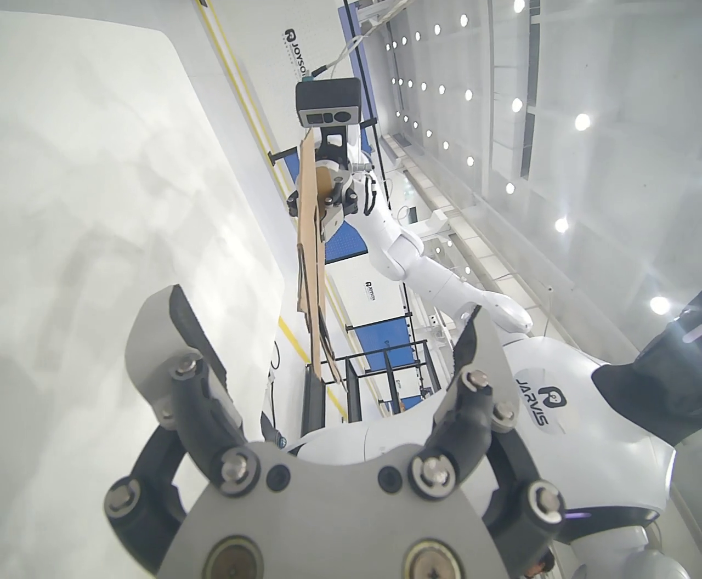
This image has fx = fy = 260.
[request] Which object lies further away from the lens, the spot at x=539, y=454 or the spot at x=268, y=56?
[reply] spot at x=268, y=56
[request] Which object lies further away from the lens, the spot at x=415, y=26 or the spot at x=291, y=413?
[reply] spot at x=415, y=26
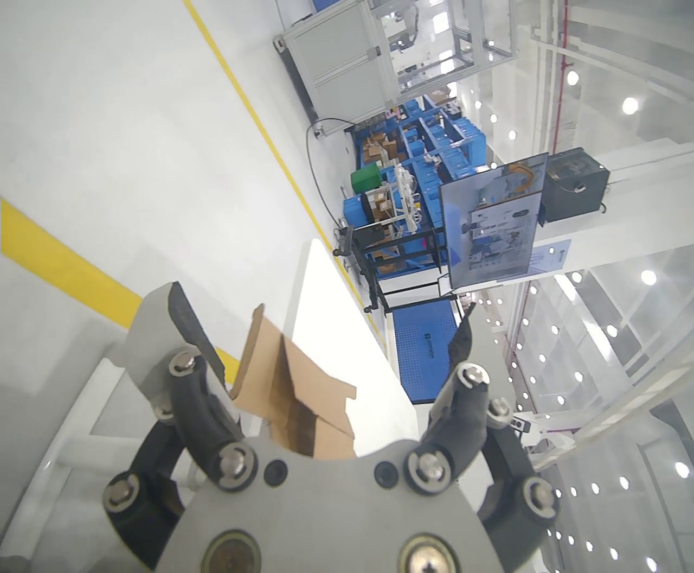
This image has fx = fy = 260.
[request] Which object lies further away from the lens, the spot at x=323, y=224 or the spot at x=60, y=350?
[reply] spot at x=323, y=224
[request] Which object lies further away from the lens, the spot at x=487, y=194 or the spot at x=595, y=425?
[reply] spot at x=595, y=425
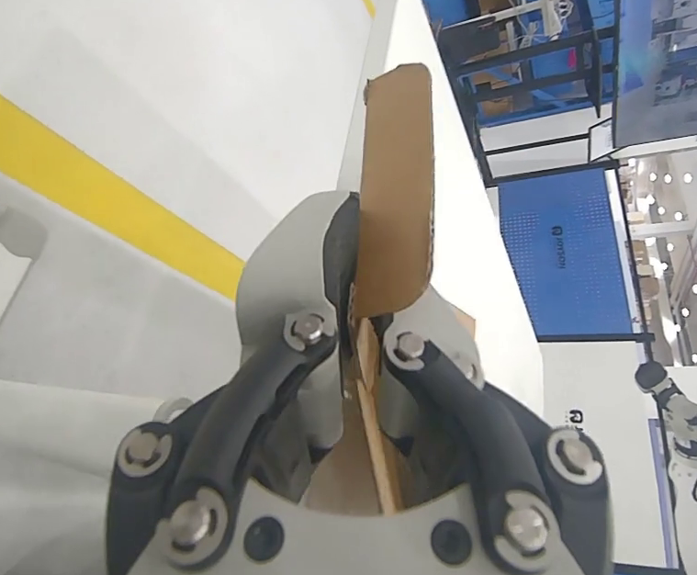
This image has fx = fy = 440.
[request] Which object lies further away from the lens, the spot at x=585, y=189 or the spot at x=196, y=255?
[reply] spot at x=585, y=189
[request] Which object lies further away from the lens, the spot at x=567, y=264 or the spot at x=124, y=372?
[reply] spot at x=567, y=264
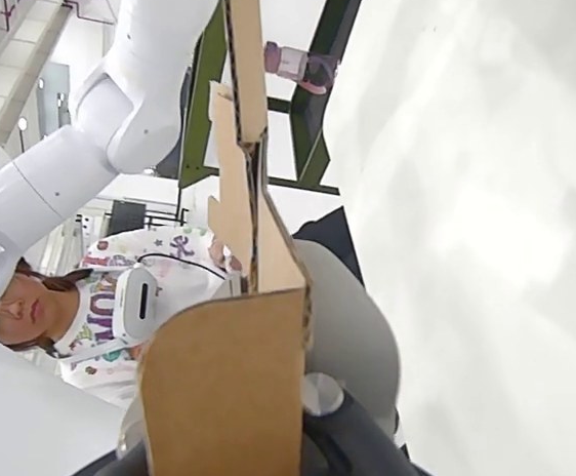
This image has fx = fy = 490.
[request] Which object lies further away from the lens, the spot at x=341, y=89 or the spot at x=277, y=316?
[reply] spot at x=341, y=89
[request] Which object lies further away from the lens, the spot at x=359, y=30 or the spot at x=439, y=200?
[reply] spot at x=359, y=30
